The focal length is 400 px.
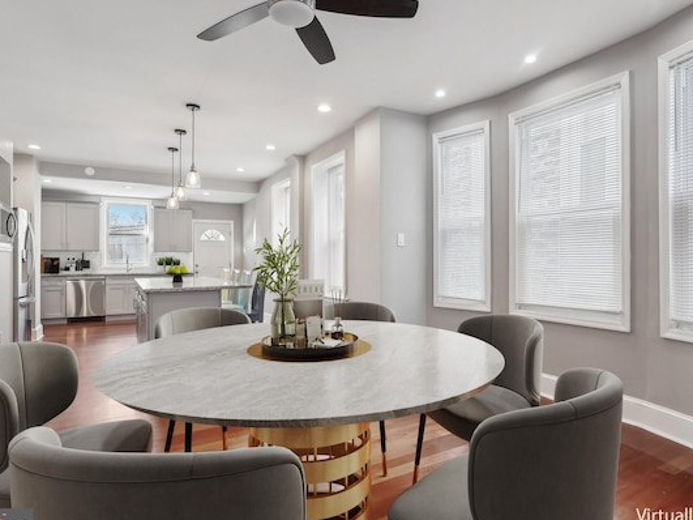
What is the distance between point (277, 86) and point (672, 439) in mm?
3872

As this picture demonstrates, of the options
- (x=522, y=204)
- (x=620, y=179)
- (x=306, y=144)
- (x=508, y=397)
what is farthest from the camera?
(x=306, y=144)

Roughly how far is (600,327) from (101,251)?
8524 mm

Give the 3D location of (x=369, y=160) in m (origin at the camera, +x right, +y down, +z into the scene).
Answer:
(0.25, -1.02, 4.05)

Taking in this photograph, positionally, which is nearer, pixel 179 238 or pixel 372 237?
pixel 372 237

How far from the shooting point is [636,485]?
1.94 metres

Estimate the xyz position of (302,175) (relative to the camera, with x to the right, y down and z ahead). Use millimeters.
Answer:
(-629, -1212, 5727)

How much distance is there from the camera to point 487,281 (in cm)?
362

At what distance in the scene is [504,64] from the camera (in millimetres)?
3033

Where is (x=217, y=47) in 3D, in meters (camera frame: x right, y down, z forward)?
(-0.92, -1.51, 2.86)

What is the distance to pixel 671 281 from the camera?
2411mm

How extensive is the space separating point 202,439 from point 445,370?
1.96 meters

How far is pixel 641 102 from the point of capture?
8.42 feet

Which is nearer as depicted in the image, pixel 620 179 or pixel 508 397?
pixel 508 397

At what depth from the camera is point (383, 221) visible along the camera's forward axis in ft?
12.8

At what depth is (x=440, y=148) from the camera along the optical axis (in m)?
4.06

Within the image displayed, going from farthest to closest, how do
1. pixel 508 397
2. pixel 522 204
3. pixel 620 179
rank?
pixel 522 204, pixel 620 179, pixel 508 397

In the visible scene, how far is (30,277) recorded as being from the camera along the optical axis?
508 cm

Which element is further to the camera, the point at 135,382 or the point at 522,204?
the point at 522,204

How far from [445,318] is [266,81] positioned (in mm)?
2760

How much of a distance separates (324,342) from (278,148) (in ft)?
14.2

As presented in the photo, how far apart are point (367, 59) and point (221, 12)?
42.3 inches

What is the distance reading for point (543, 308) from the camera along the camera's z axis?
3240 millimetres
